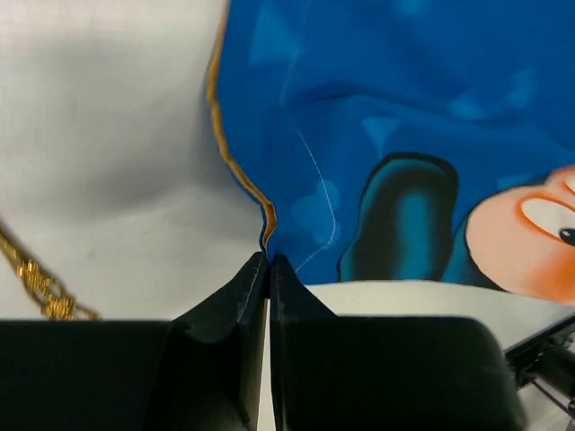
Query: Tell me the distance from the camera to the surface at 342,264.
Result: about 0.244 m
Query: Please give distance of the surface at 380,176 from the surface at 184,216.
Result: about 0.125 m
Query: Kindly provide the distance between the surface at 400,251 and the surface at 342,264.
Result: about 0.055 m
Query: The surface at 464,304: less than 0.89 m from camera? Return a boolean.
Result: true
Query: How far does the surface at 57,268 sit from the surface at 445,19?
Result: about 0.252 m
